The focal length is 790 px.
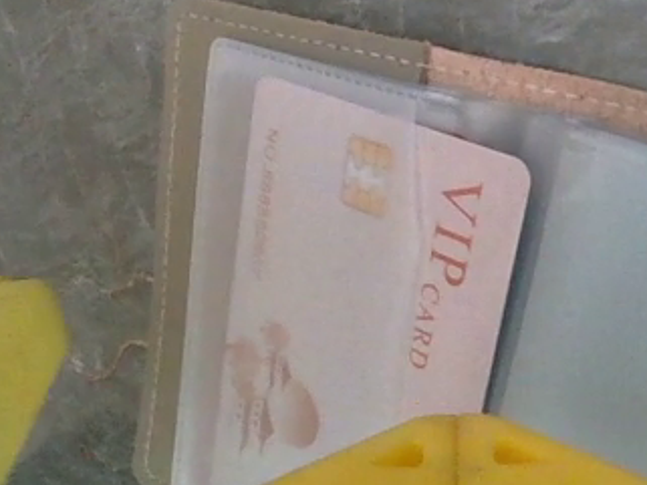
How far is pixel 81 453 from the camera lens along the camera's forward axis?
21.2 cm

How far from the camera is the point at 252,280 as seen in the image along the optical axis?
149 millimetres

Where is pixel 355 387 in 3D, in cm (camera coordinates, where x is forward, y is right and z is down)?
(13.5, 0.6, 2.4)

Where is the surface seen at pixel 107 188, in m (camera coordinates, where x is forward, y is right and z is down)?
(0.188, -0.048, -0.013)

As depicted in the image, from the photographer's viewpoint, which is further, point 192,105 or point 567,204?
point 192,105

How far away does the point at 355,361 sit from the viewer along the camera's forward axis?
134 millimetres

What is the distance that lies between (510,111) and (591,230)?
21 millimetres

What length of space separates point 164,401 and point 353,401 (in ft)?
0.210

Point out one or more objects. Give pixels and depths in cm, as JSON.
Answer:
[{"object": "credit card", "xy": [321, 286], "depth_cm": 13.7}]

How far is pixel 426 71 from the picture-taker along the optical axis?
0.124m

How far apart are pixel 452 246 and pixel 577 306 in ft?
0.068

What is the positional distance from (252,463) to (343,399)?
2.9cm

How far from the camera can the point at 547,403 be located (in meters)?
0.114

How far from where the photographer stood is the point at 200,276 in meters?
0.161

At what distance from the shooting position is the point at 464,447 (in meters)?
0.082

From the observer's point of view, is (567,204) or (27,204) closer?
(567,204)

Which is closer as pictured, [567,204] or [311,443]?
[567,204]

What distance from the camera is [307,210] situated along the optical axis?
5.40 inches
